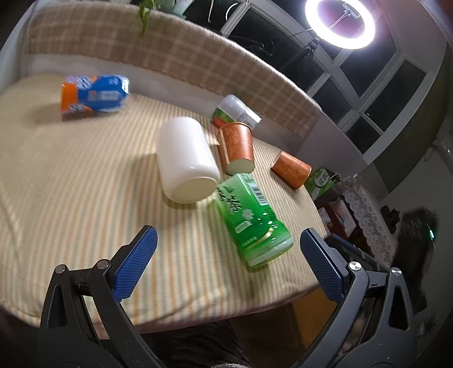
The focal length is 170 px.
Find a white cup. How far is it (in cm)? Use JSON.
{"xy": [187, 166], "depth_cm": 18.1}
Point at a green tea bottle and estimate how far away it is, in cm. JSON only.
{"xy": [262, 238], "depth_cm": 19.0}
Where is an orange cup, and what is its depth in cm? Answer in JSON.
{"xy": [294, 171], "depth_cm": 39.0}
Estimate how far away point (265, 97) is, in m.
0.435
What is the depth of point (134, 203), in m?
0.185
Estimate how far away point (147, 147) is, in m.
0.251
